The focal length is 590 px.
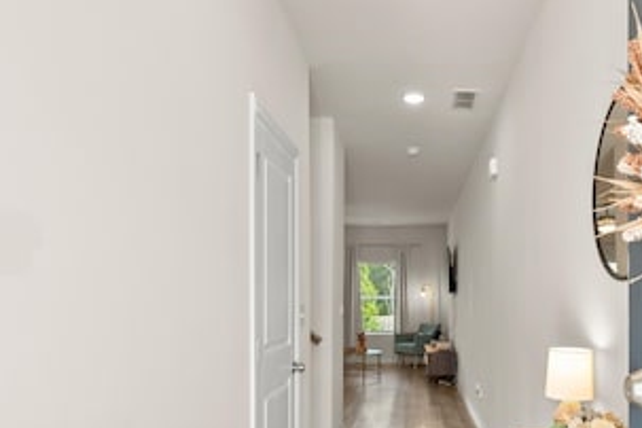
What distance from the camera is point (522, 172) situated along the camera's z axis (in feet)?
11.4

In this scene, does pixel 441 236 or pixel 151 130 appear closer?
pixel 151 130

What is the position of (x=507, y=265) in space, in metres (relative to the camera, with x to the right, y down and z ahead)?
(1.33, 0.37, 3.96)

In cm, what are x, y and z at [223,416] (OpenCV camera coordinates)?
(-34, 74, 215)

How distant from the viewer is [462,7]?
3.11 meters

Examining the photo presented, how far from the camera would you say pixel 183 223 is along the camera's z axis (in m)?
1.91

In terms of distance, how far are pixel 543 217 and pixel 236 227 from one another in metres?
1.55

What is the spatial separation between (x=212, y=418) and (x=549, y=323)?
1.65m

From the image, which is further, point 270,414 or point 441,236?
point 441,236

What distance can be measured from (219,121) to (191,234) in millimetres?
503

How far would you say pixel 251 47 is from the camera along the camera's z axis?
2.70m

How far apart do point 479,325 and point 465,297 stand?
4.98 feet

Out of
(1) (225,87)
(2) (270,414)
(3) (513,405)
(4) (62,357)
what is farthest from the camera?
(3) (513,405)

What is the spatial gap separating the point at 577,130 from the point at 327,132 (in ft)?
9.11

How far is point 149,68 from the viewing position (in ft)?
5.65

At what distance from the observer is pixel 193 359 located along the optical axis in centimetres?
192

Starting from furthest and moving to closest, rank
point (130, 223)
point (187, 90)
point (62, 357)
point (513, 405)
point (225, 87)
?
point (513, 405) > point (225, 87) > point (187, 90) > point (130, 223) > point (62, 357)

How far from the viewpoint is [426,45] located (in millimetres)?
3603

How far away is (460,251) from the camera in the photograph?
25.0 ft

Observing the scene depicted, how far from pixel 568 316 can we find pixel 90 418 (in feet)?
6.18

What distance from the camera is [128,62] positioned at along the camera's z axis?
1609 millimetres

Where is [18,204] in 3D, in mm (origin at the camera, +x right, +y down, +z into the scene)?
(-517, -7, 1153)

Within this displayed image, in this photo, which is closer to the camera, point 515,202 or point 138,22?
point 138,22
